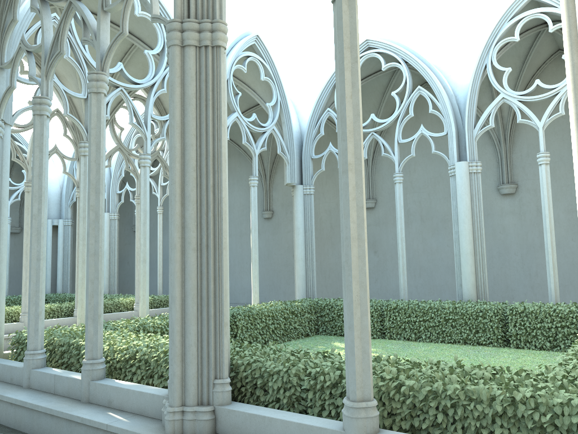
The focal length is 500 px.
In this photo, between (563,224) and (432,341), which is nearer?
(432,341)

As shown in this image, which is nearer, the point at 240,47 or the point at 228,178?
the point at 240,47

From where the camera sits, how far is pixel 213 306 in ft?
14.5

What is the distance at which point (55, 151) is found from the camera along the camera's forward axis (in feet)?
43.7

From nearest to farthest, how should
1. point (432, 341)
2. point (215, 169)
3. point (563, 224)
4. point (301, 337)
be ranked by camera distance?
point (215, 169), point (432, 341), point (301, 337), point (563, 224)

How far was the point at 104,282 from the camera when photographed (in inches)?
758

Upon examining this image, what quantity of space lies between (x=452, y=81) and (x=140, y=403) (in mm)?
10738

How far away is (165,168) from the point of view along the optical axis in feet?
53.6

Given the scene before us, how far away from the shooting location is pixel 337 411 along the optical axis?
4153mm

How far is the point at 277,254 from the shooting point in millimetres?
20018

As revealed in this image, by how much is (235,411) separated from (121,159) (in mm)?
17064

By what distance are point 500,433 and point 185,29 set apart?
420cm

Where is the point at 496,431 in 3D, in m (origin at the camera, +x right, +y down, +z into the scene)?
(1.37, 1.41, 3.31)

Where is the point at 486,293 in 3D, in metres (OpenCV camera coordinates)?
(4.42, 1.71, 11.19)

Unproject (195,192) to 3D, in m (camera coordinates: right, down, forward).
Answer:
(-0.84, -0.22, 4.52)

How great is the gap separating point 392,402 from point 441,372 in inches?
25.8

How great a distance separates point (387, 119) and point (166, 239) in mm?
14440

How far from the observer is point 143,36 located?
36.9ft

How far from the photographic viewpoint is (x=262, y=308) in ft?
35.6

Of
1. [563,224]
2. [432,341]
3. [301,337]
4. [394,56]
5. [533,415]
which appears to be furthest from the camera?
[563,224]

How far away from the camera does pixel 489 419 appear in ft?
11.1

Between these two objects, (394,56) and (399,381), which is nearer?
(399,381)

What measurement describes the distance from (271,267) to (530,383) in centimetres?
1678
